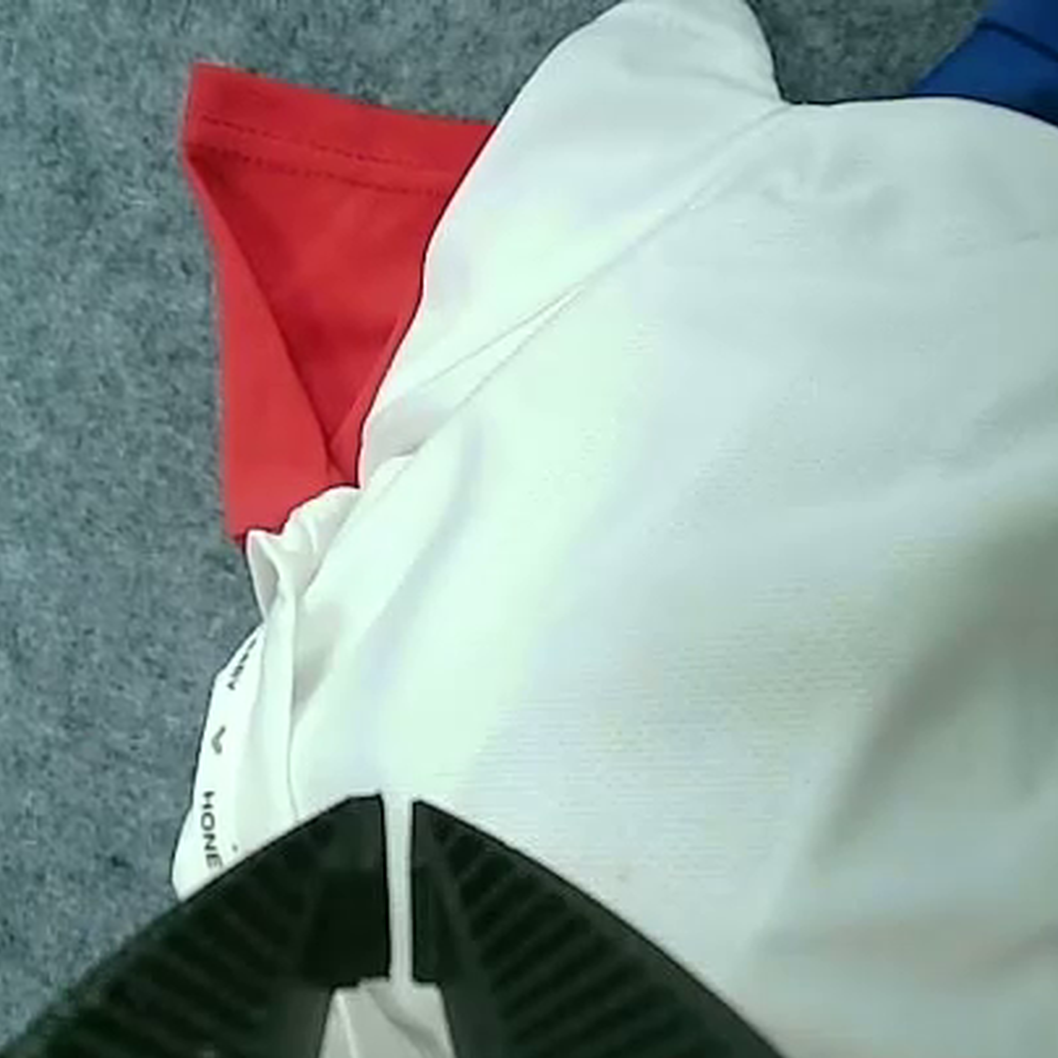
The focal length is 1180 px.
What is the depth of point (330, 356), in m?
0.26
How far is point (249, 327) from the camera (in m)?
0.26
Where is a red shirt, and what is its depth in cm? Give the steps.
Pixel: (304, 291)
Endpoints: (245, 541), (342, 97)
Apparent span = √((342 − 245)² + (541 − 97)²) = 454 px
Physical span ≈ 9.8 cm
Depth = focal length × physical span / apparent span = 1180 × 9.8 / 454 = 25.5 cm
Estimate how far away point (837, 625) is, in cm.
15.8
